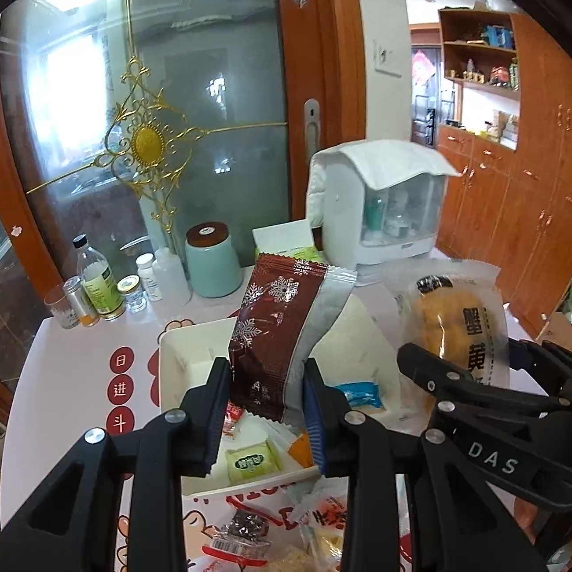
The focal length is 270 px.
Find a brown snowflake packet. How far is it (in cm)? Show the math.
Position in the image: (292, 300)
Endpoints: (254, 414), (308, 261)
Size in the image = sqrt((308 - 254)^2 + (414 - 261)^2) = 162 px
Real size ≈ 7.2 cm
Distance from the camera = focal length * real size / size in the image = 270 * 7.2 / 162 = 12.0 cm
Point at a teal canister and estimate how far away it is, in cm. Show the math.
Position in the image: (212, 259)
Endpoints: (201, 223), (222, 296)
Size in the image = sqrt((222 - 201)^2 + (296 - 223)^2) = 76 px
Real size ≈ 15.7 cm
Distance from the camera = focal length * real size / size in the image = 270 * 15.7 / 76 = 55.8 cm
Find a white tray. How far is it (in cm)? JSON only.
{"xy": [353, 352], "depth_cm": 43.5}
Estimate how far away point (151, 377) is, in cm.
42.8
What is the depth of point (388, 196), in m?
0.448
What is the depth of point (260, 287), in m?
0.125
